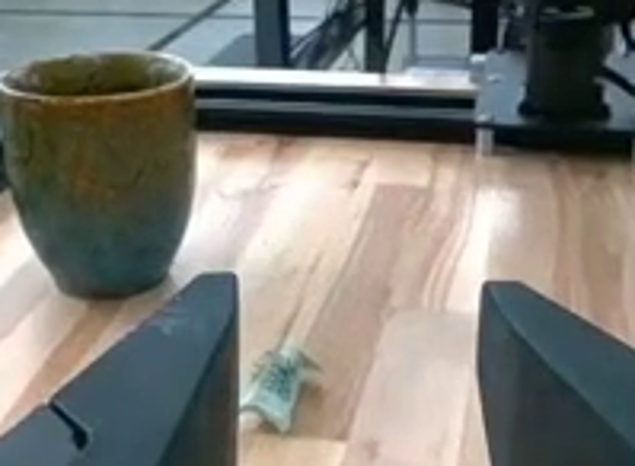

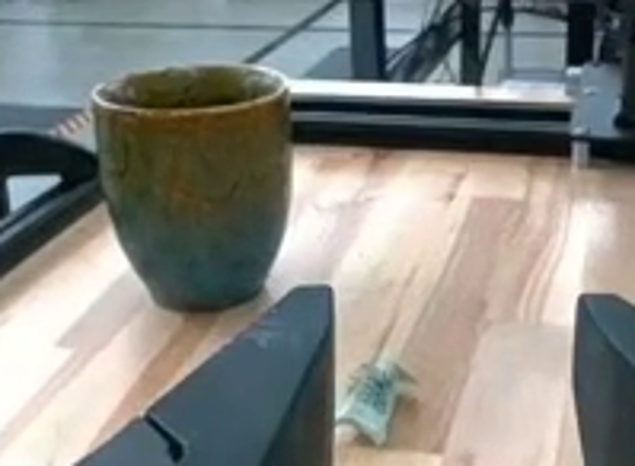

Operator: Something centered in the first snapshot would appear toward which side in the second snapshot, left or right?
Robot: right
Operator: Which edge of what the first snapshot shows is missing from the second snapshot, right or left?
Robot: right
